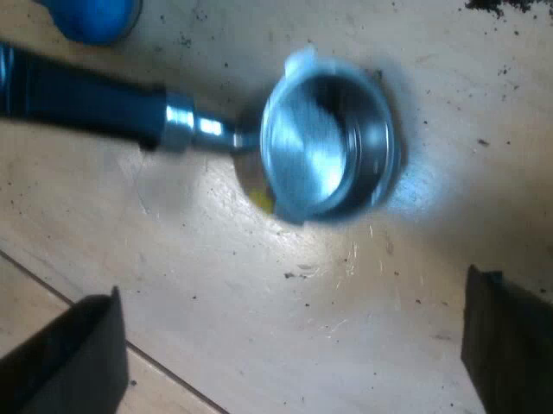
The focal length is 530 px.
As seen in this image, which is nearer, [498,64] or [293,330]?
[498,64]

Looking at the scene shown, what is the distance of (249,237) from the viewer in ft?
0.843

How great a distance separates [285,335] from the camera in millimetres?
255

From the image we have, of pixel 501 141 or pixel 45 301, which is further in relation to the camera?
pixel 45 301

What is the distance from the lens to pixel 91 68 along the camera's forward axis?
27.8cm

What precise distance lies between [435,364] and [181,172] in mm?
150

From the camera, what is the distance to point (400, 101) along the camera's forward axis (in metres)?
0.228

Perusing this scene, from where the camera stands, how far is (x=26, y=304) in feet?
1.000

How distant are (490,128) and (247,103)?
10.8 cm

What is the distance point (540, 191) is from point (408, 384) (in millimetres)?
101

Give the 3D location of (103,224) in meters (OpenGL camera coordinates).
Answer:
(-0.097, -0.004, -0.284)

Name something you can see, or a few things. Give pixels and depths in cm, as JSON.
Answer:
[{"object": "dark glossy handle", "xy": [86, 95], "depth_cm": 17.3}, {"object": "shiny metal cup", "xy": [328, 147], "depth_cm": 23.3}]

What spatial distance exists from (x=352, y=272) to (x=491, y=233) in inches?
2.41

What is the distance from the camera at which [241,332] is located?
0.263 meters

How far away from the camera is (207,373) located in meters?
0.271

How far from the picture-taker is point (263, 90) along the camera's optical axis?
0.813 ft

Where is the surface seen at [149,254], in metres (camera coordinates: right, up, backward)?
(-0.071, -0.020, -0.276)

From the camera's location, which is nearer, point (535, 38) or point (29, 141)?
point (535, 38)
